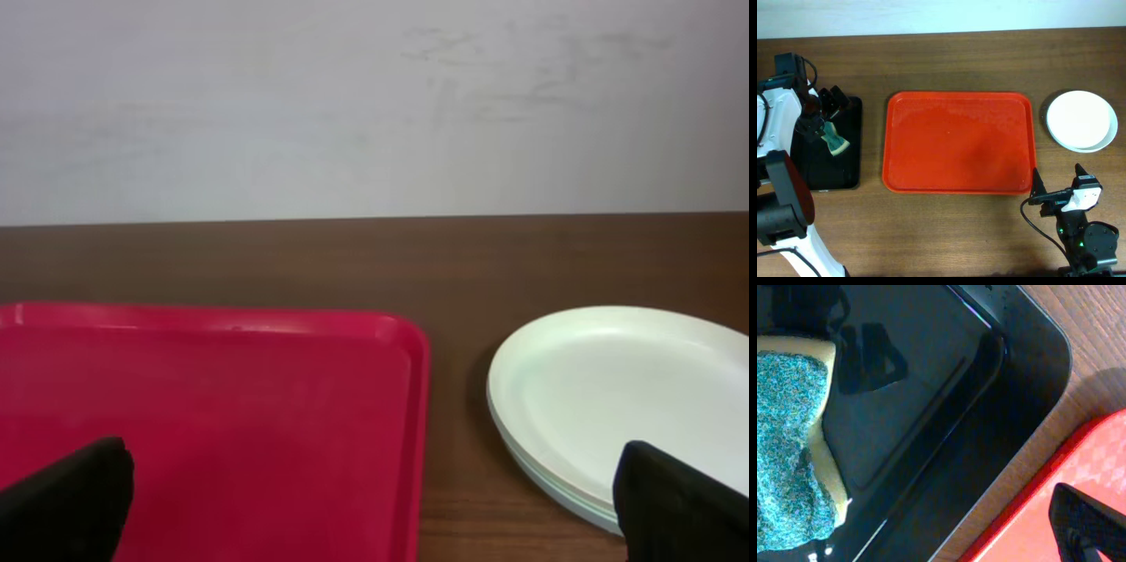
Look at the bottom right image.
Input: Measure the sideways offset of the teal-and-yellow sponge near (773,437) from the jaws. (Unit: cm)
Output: I'd say 4.9cm left.
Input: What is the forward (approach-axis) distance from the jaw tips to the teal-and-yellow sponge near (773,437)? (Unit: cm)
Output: Still 2.6cm.
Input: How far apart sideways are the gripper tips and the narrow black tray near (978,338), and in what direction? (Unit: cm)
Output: About 4.1cm right, I think.
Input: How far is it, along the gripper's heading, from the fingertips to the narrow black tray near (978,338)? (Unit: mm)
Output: 88mm from the fingertips.
